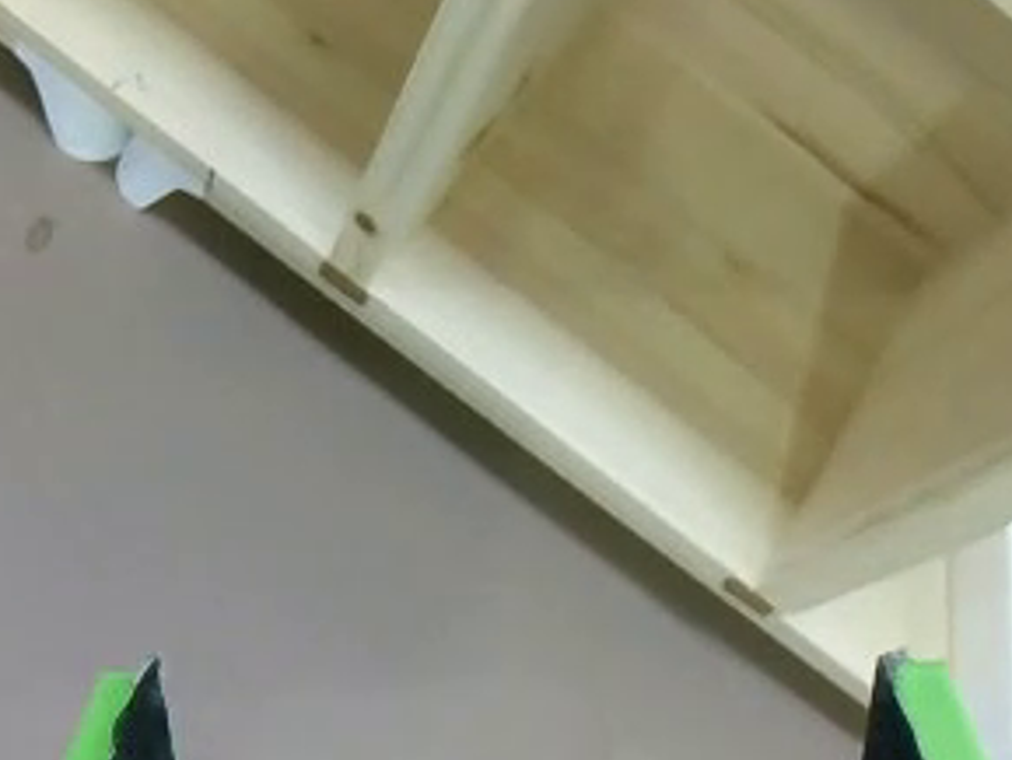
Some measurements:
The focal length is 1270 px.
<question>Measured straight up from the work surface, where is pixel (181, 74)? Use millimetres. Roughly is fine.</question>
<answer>Its height is 70 millimetres.</answer>
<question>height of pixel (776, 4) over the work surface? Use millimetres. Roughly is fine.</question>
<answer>Its height is 136 millimetres.</answer>
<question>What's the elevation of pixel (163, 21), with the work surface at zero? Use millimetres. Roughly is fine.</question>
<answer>It's 70 millimetres up.</answer>
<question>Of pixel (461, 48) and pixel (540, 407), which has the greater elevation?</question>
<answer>Pixel (461, 48) is higher.</answer>
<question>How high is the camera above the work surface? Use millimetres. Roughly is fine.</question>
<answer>It's 469 millimetres up.</answer>
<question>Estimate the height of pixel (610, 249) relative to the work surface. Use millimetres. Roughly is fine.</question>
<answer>It's 69 millimetres up.</answer>
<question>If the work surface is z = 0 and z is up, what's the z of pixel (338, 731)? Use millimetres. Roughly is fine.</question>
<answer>Its height is 0 millimetres.</answer>
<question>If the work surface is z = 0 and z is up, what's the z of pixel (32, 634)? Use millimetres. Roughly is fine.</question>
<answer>It's 0 millimetres up.</answer>
